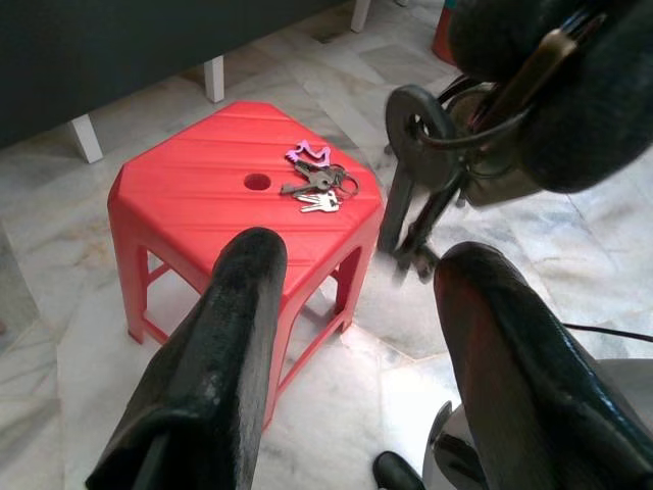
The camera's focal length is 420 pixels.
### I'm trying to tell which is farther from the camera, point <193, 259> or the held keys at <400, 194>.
It's point <193, 259>.

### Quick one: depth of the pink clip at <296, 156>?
Around 54.8cm.

